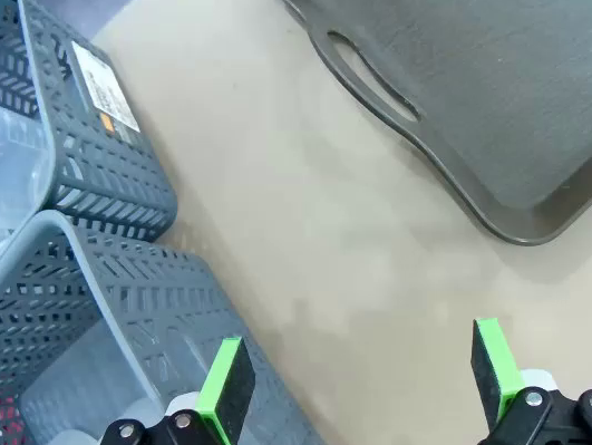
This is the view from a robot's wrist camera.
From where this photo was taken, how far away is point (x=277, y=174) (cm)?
26.8 cm
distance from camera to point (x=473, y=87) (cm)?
23.2 cm
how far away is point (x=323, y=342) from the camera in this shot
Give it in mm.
248 mm
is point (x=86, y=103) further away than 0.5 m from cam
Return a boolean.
false
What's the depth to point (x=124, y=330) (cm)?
14.3 cm
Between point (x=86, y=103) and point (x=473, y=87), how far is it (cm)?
24.7 cm
